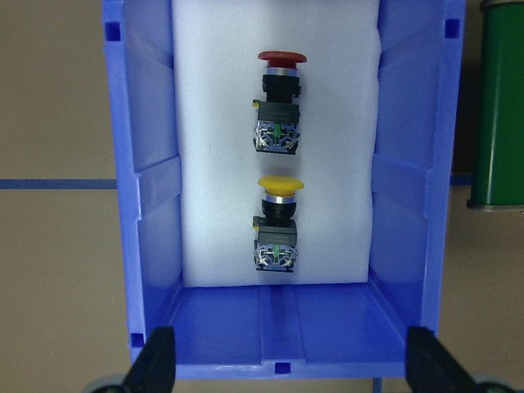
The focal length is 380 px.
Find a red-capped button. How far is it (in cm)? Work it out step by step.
Position in the image: (279, 59)
Edge pixels: (258, 57), (305, 61)
Size in pixels = √((305 - 258)² + (61 - 57)²) = 47 px
Physical size ≈ 3.7 cm
Distance = focal length · physical size / size in pixels = 380 · 3.7 / 47 = 29.9 cm
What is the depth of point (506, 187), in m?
0.298
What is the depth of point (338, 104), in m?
0.321
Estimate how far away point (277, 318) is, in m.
0.303
